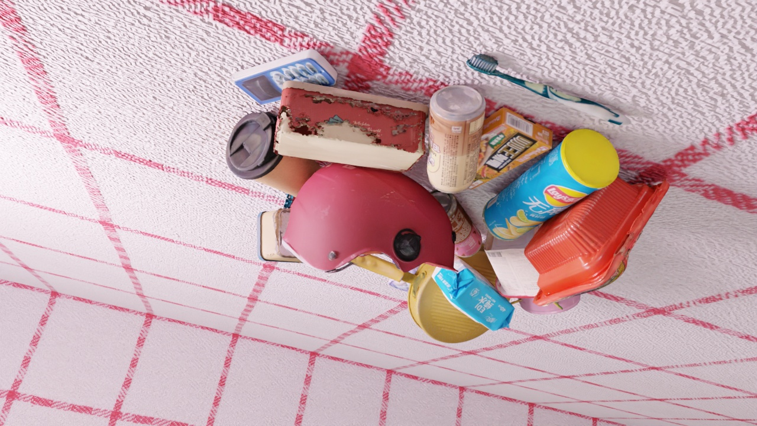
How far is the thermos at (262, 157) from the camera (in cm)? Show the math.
Opposite edges: (234, 126), (299, 191)
Real size across the view: about 12.4 cm
Size in pixels = sqrt((299 - 234)^2 + (191 - 126)^2) = 92 px
Focal length: about 540 px
Distance from the camera = focal length * real size / size in pixels = 540 * 12.4 / 92 = 72.8 cm
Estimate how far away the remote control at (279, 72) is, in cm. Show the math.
Opposite edges: (241, 89), (330, 64)
Real size across the view: about 10.4 cm
Size in pixels = sqrt((330 - 241)^2 + (89 - 64)^2) = 92 px
Distance from the camera = focal length * real size / size in pixels = 540 * 10.4 / 92 = 61.0 cm
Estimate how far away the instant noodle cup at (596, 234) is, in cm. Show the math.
Opposite edges: (534, 267), (669, 184)
Real size across the view: about 20.2 cm
Size in pixels = sqrt((669 - 534)^2 + (267 - 184)^2) = 158 px
Distance from the camera = focal length * real size / size in pixels = 540 * 20.2 / 158 = 69.0 cm
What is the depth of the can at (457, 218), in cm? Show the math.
Opposite edges: (443, 192), (469, 256)
Real size across the view: about 10.9 cm
Size in pixels = sqrt((469 - 443)^2 + (256 - 192)^2) = 69 px
Distance from the camera = focal length * real size / size in pixels = 540 * 10.9 / 69 = 85.3 cm
